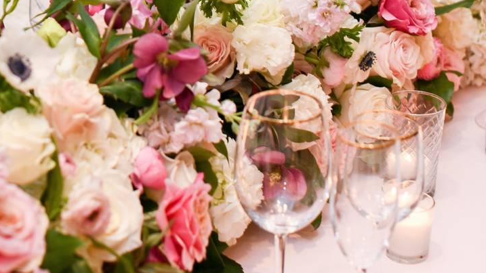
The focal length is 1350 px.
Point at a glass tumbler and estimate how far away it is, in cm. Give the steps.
Pixel: (428, 124)
Edge pixels: (416, 90), (432, 196)
Size in pixels = sqrt((432 - 416)^2 + (196 - 90)^2) = 107 px
Actual size: about 10.4 cm
Depth = focal length * actual size / size in pixels = 1350 * 10.4 / 107 = 131.2 cm
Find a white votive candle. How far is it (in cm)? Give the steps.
Pixel: (413, 234)
Edge pixels: (400, 261), (431, 197)
Size in pixels = sqrt((431 - 400)^2 + (261 - 197)^2) = 71 px
Actual size: about 6.4 cm
Depth = focal length * actual size / size in pixels = 1350 * 6.4 / 71 = 121.7 cm
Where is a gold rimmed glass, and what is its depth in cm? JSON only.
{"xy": [284, 181], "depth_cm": 106.9}
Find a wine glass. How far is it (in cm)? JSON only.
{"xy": [364, 221], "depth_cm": 101.6}
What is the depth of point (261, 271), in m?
1.199
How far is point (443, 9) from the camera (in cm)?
148.0
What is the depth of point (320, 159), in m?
1.034
